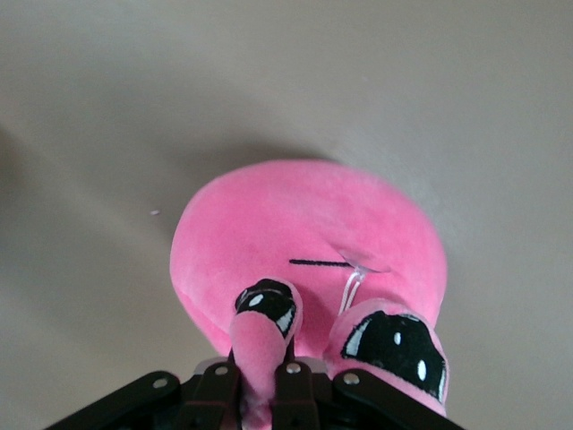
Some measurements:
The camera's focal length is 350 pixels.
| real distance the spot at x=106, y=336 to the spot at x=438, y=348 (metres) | 0.333 |
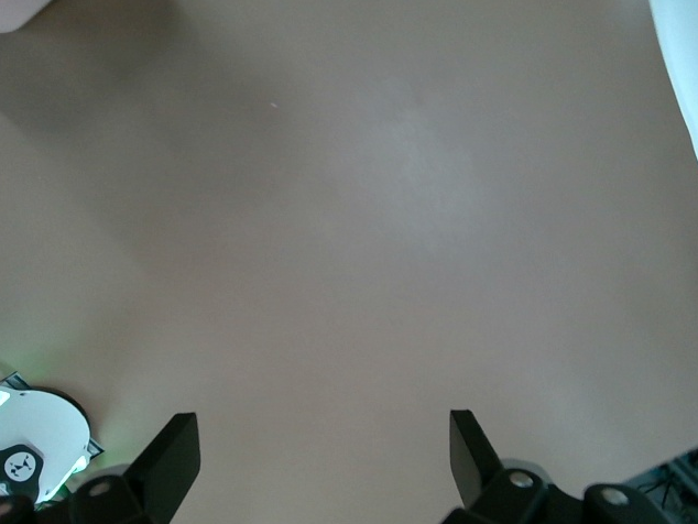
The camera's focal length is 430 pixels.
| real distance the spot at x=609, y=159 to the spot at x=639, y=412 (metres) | 0.447 |
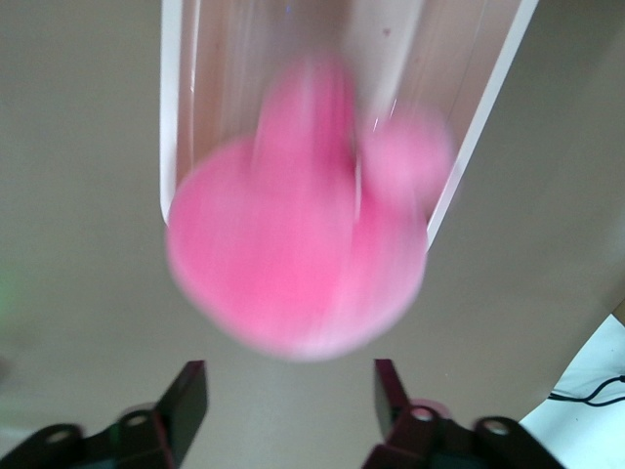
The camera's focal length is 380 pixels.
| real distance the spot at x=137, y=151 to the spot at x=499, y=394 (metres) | 0.732 |
